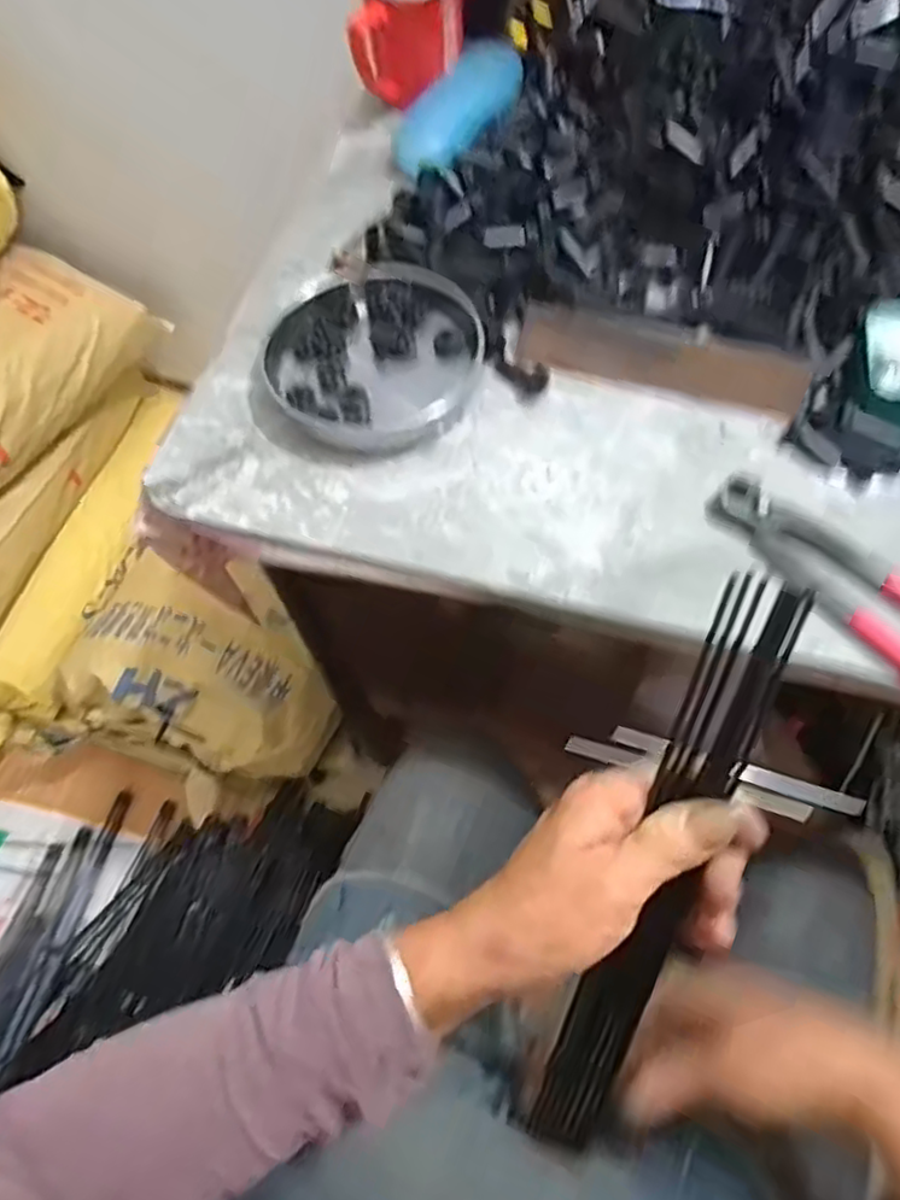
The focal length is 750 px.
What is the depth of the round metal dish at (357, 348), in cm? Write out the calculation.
Opposite edges: (257, 361), (484, 361)
Actual size ≈ 14.8 cm
Apparent size = 484 - 257 = 227 px
Depth = focal length · actual size / apparent size = 750 · 14.8 / 227 = 48.9 cm
